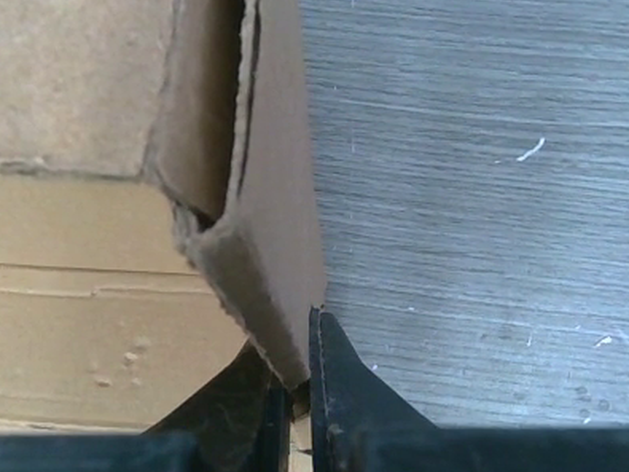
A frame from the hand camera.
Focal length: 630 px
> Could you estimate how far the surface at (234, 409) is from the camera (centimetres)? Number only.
9
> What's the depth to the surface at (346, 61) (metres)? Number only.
0.23
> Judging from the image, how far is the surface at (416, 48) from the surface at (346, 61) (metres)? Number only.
0.03
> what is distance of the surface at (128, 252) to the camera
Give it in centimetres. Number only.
23
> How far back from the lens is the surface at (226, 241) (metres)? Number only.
0.08
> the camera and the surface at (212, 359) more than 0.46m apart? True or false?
False
